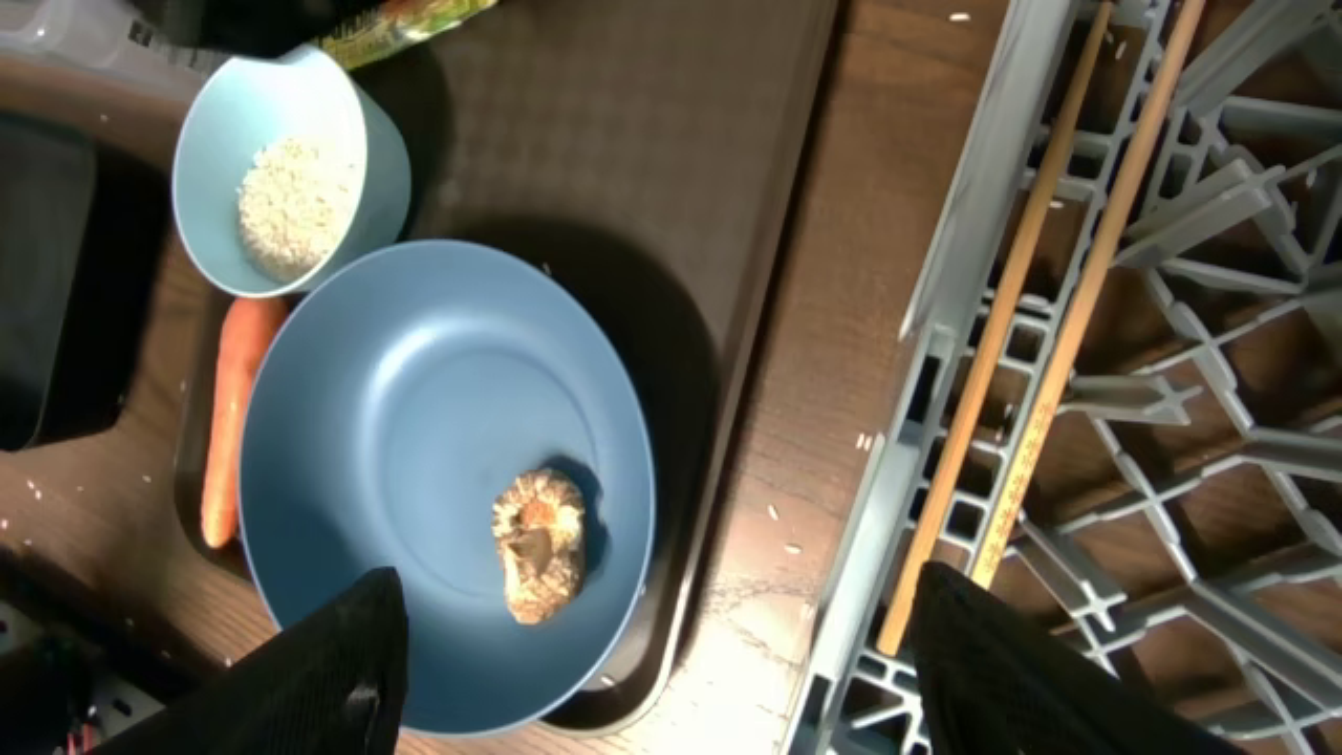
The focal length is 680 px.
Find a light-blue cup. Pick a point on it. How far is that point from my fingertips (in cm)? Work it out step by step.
Where the fingertips would meet: pixel (662, 624), depth ≈ 9.5 cm
Light-blue cup: pixel (267, 101), depth ≈ 33.6 cm
Ahead = object depth − fingertip depth = 33.6 − 9.5 = 24.1 cm
Right of the fingertips ≈ -19.7 cm
Down from the fingertips ≈ -17.0 cm
Distance = √(ahead² + right² + down²) = √(24.1² + (-19.7)² + (-17.0)²) = 35.5 cm
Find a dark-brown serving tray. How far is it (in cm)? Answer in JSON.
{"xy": [602, 116], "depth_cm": 30.9}
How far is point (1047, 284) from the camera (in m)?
0.242
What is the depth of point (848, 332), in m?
0.274
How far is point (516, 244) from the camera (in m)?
0.321
